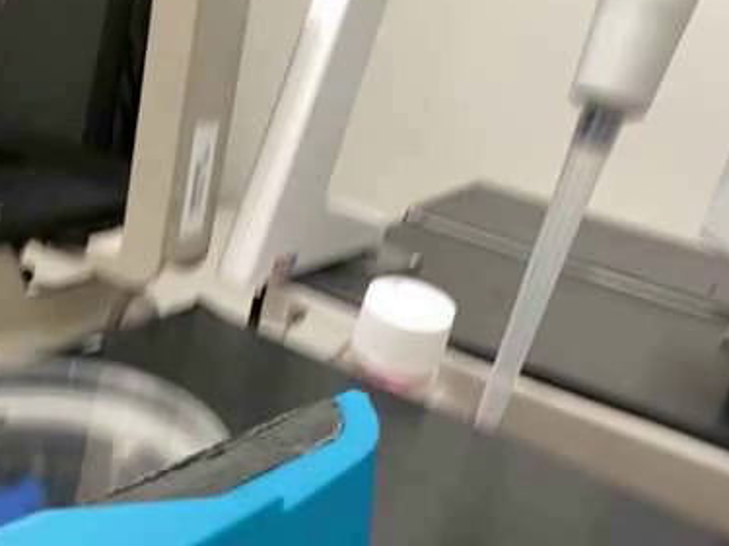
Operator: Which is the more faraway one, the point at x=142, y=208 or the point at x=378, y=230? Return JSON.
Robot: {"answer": "point at x=378, y=230"}
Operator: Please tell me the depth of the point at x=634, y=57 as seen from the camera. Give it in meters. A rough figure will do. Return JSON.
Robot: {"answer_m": 0.33}
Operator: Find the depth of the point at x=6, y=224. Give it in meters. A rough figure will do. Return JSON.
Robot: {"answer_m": 0.36}
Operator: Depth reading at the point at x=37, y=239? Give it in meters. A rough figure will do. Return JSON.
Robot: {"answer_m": 0.38}
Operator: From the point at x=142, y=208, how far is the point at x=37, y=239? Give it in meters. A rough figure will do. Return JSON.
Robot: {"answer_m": 0.05}
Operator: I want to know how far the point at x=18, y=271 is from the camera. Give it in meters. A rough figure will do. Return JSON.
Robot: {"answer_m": 0.38}
